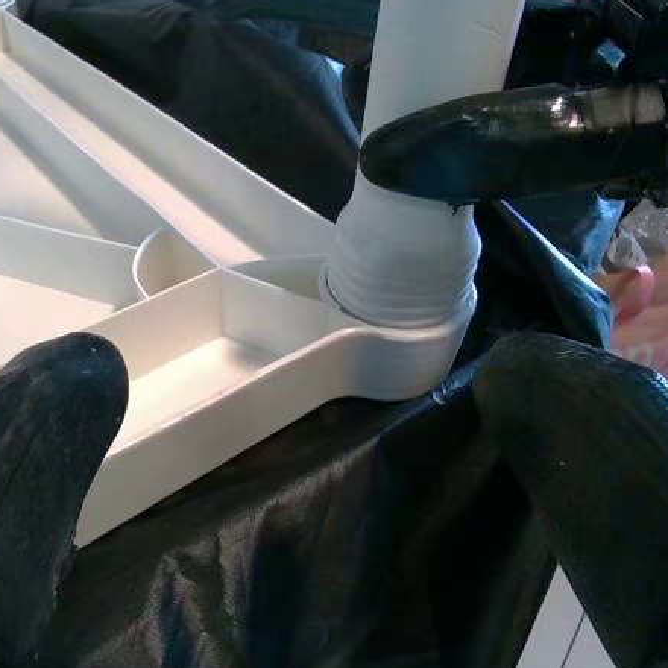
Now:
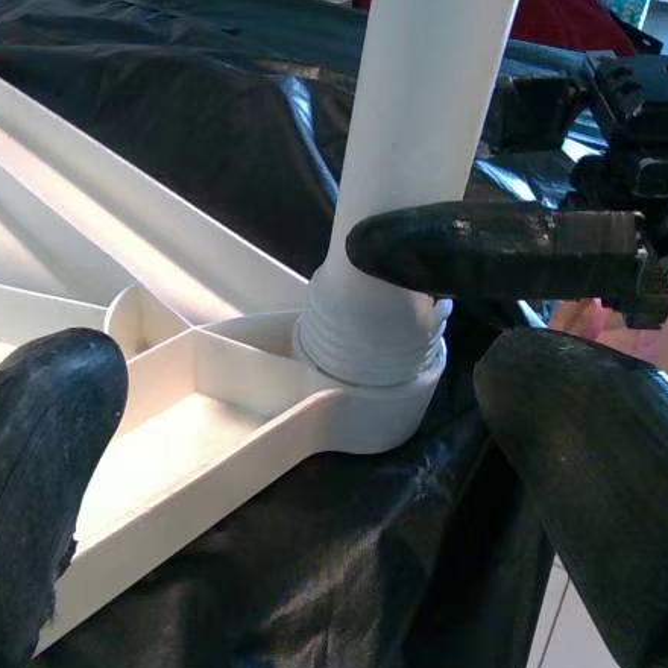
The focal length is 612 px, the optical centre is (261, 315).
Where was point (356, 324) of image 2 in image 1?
[379, 261]
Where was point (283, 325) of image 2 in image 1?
[309, 268]
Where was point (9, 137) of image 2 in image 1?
[60, 97]
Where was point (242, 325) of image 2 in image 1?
[268, 267]
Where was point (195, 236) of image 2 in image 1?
[230, 186]
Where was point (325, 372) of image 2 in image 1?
[349, 313]
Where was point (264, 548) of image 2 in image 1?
[278, 482]
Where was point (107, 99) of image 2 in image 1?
[155, 60]
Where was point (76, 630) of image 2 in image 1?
[89, 546]
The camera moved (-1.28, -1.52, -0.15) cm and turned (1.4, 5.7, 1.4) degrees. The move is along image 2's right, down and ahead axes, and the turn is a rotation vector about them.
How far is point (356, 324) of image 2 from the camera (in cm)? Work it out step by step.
Match in image 1: (379, 261)
Lens distortion: small
With the camera's turn undone = (379, 261) rotated by (-1.4, -5.7, -1.4) degrees = (316, 275)
Disparity in y = 275 - 324 = -49 px
Pixels from centre = 275 - 315 = -40 px
Depth = (focal length * move down - pixels from centre * move ahead) / disparity = (612 * (-1.52) - (-40) * (-0.15)) / (-49) = (-930.24 - 6) / (-49) = -936.24 / (-49) = 19.1 cm
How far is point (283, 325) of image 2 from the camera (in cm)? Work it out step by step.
Match in image 1: (309, 268)
Lens distortion: small
With the camera's turn undone = (309, 268) rotated by (-1.4, -5.7, -1.4) degrees = (247, 283)
Disparity in y = 283 - 325 = -42 px
Pixels from centre = 283 - 315 = -32 px
Depth = (focal length * move down - pixels from centre * move ahead) / disparity = (612 * (-1.52) - (-32) * (-0.15)) / (-42) = (-930.24 - 4.8) / (-42) = -935.04 / (-42) = 22.3 cm
